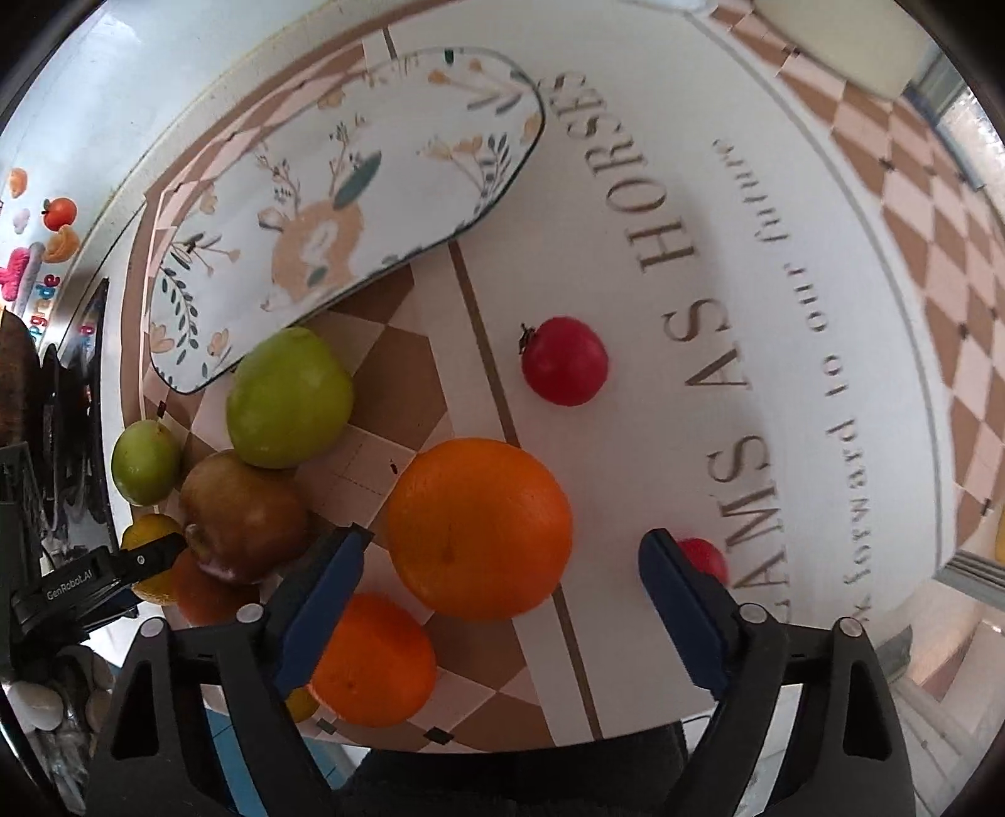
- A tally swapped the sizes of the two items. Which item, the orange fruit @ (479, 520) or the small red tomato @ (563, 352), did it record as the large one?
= the small red tomato
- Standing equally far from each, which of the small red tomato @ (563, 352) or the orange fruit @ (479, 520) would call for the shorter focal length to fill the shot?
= the orange fruit
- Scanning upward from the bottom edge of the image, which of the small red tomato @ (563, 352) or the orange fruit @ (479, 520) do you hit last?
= the small red tomato
